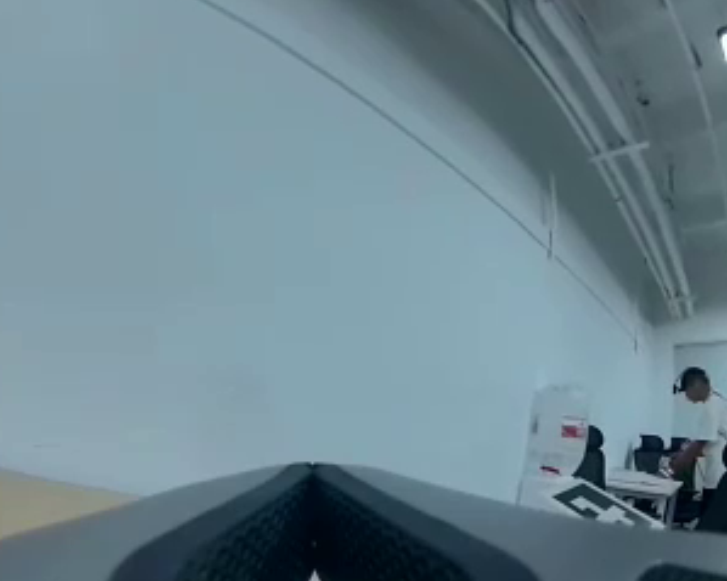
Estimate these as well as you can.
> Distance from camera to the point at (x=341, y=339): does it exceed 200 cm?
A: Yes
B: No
B
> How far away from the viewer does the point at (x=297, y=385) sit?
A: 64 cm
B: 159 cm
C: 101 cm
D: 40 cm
C
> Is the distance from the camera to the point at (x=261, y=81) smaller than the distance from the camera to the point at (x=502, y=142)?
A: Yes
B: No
A
